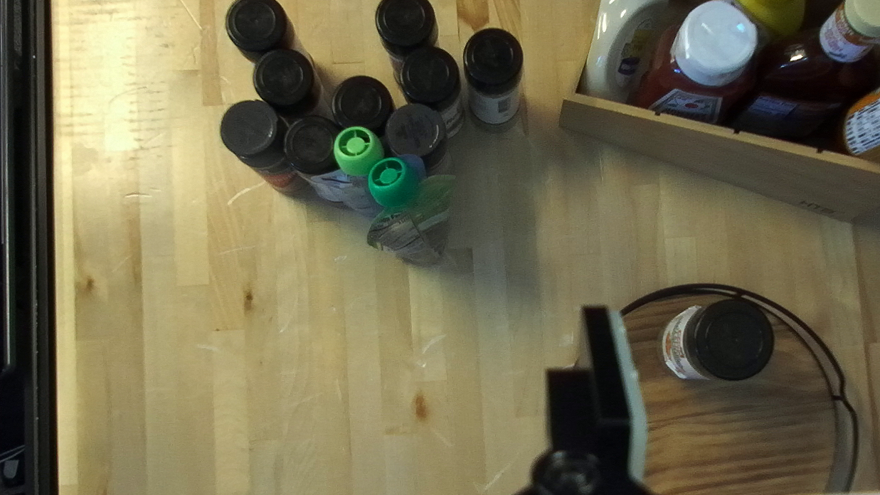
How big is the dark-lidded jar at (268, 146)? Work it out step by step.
True span: about 8.2 cm
Endpoints: (229, 108), (305, 183)
Apparent span = sqrt((305 - 229)^2 + (183 - 108)^2) = 107 px
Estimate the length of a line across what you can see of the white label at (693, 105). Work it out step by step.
True span: about 4.9 cm
Endpoints: (657, 100), (720, 110)
Apparent span = sqrt((720 - 657)^2 + (110 - 100)^2) = 64 px
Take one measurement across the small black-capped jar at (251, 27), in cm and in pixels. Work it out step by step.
True span: about 4.4 cm
Endpoints: (229, 36), (285, 14)
Apparent span = sqrt((285 - 229)^2 + (36 - 14)^2) = 60 px
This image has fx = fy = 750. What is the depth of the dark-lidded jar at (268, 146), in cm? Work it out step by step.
Distance from the camera = focal length * true span / apparent span = 750 * 8.2 / 107 = 57.5 cm
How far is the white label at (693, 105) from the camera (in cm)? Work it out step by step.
Distance from the camera = focal length * true span / apparent span = 750 * 4.9 / 64 = 57.4 cm
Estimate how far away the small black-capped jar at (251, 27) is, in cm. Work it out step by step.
Distance from the camera = focal length * true span / apparent span = 750 * 4.4 / 60 = 55.0 cm
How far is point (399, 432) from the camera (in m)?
0.635
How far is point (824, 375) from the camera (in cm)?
63.0
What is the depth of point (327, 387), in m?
0.636
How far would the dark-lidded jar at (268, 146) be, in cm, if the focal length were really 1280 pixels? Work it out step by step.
Distance from the camera = focal length * true span / apparent span = 1280 * 8.2 / 107 = 98.1 cm
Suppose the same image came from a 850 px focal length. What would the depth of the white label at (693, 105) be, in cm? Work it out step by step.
Distance from the camera = focal length * true span / apparent span = 850 * 4.9 / 64 = 65.1 cm
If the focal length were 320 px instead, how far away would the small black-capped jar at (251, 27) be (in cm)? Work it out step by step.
Distance from the camera = focal length * true span / apparent span = 320 * 4.4 / 60 = 23.5 cm
